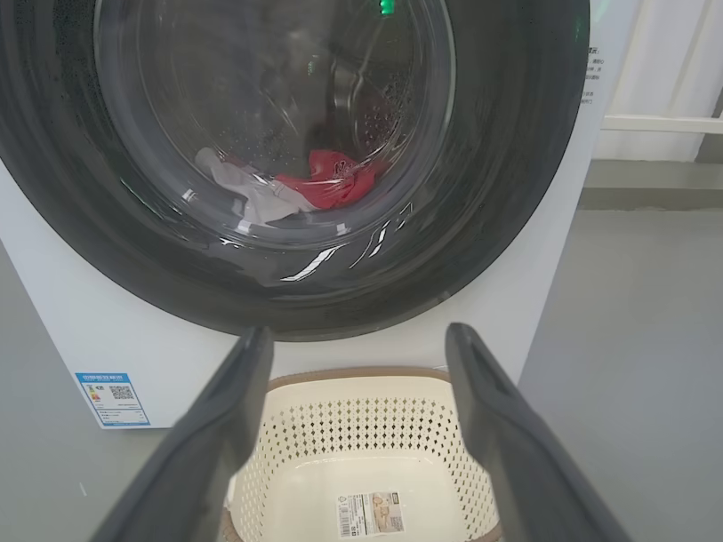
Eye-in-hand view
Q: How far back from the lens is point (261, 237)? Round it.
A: It's 46cm away.
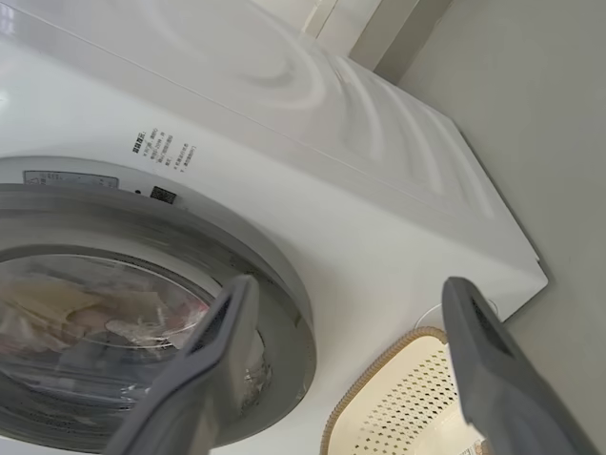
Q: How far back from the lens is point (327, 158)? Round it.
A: It's 47cm away.
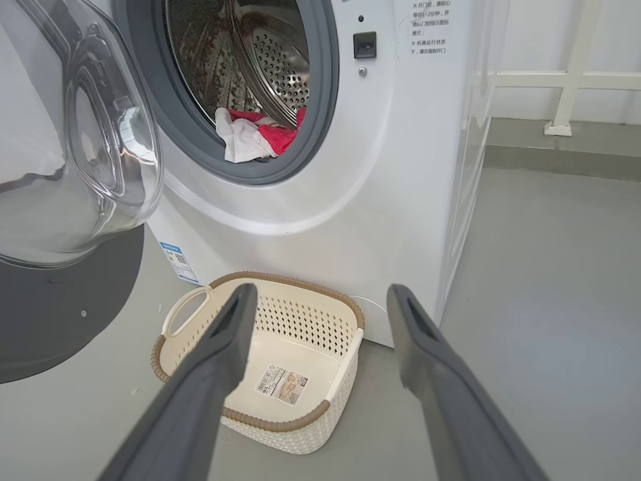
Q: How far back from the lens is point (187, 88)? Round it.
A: It's 55cm away.
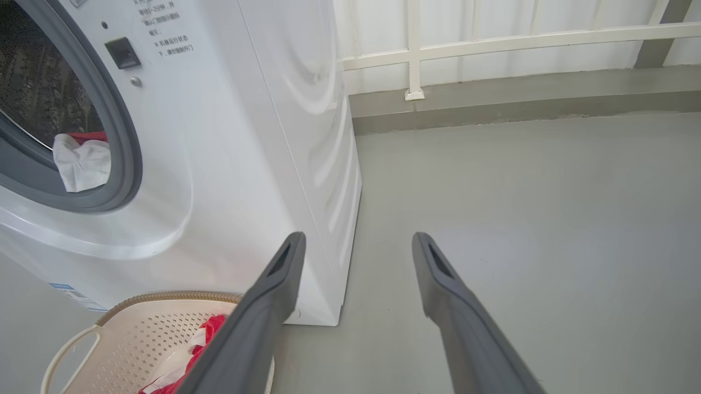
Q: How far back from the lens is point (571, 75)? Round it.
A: It's 98cm away.
